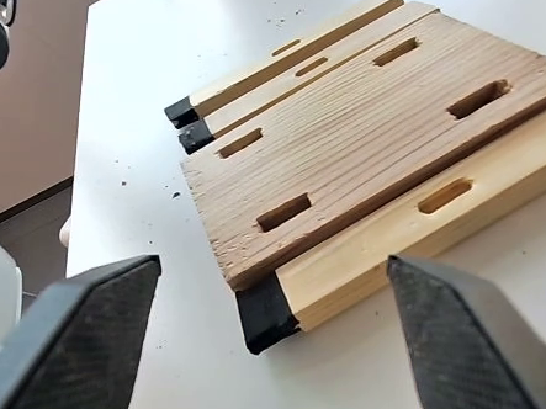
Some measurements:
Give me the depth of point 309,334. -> 185 mm
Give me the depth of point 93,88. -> 504 mm
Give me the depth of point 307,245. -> 200 mm
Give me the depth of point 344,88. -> 273 mm
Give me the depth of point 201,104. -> 337 mm
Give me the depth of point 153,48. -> 518 mm
